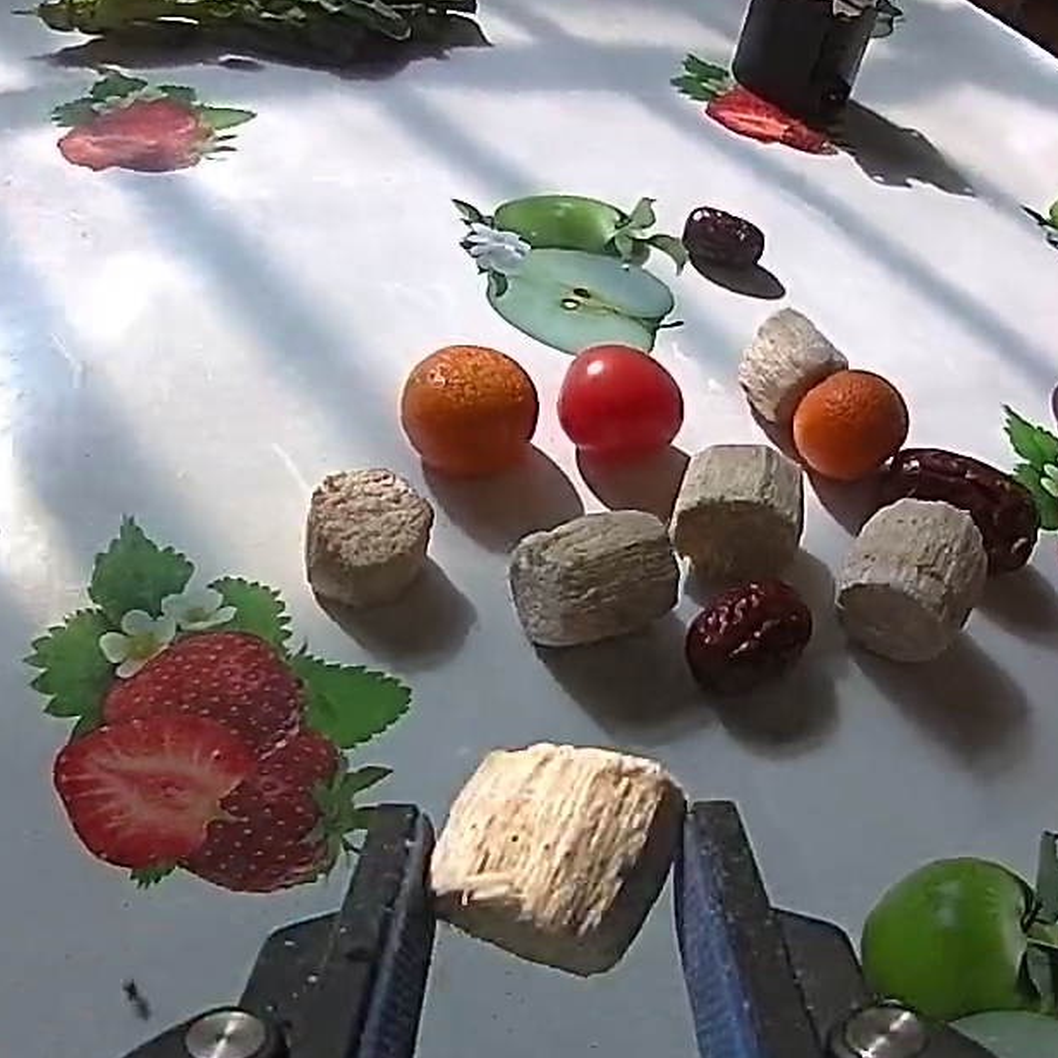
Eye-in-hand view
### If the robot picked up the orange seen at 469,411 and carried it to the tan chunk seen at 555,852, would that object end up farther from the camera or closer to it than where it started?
closer

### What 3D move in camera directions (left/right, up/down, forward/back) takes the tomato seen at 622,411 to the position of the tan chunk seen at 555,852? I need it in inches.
0.6 left, then 2.7 down, then 5.8 back

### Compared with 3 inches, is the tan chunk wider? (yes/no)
No.

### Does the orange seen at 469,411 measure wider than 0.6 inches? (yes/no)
Yes.

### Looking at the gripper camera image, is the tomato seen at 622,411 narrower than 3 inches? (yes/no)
Yes.

